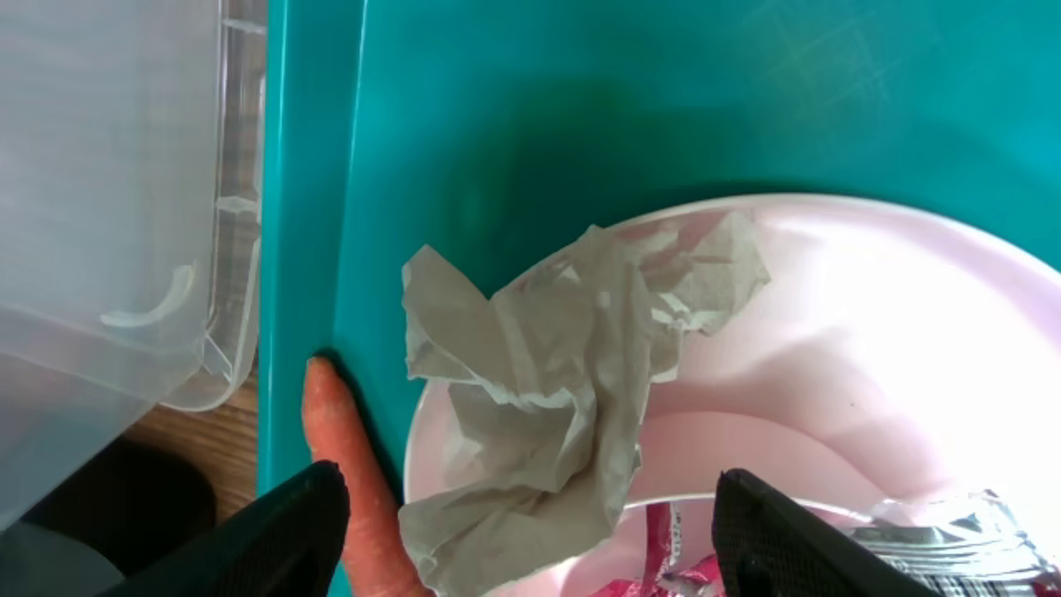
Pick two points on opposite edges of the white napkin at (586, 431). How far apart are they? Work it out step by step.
Real size ≈ 5.5 cm
Opposite edges: (567, 247), (598, 542)
Apparent size = √((598 - 567)² + (542 - 247)²) = 297 px
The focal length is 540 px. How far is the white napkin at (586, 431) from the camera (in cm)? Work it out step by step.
Depth = focal length · real size / apparent size = 540 · 5.5 / 297 = 10.0 cm
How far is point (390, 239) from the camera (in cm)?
15.2
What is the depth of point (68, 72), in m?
0.147
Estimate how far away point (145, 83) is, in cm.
14.4
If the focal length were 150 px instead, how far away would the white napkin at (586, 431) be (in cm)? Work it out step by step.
Depth = focal length · real size / apparent size = 150 · 5.5 / 297 = 2.8 cm
